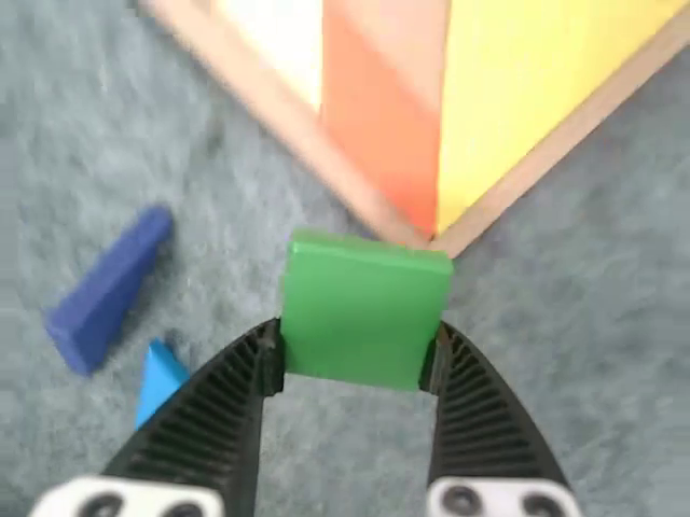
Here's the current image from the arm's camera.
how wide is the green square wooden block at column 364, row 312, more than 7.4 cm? no
